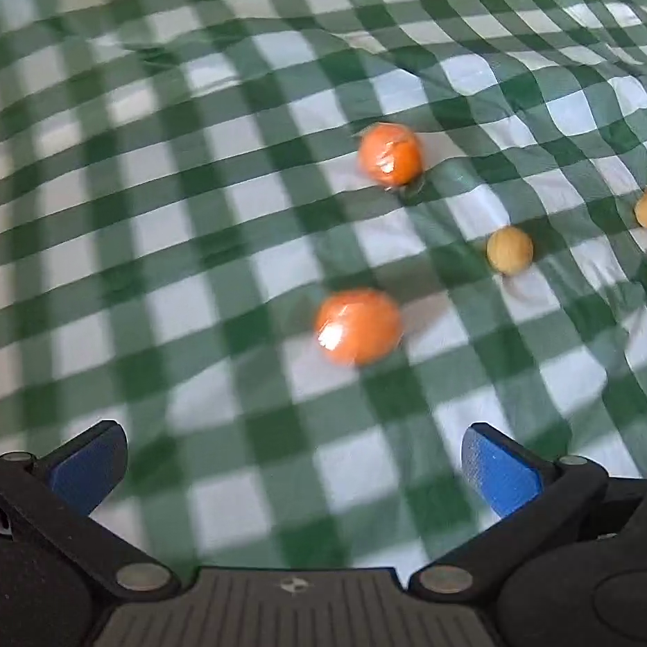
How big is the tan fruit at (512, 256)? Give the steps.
Actual span ≈ 2.7 cm
Edge pixels: (499, 229), (521, 273)
Span in the image = √((521 − 499)² + (273 − 229)²) = 49 px
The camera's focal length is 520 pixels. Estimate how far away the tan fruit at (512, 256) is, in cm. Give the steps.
Depth = focal length × actual span / span in the image = 520 × 2.7 / 49 = 28.7 cm
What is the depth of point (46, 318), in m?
0.277
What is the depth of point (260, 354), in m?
0.258
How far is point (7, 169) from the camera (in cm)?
33.4
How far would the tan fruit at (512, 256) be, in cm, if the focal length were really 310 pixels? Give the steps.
Depth = focal length × actual span / span in the image = 310 × 2.7 / 49 = 17.1 cm
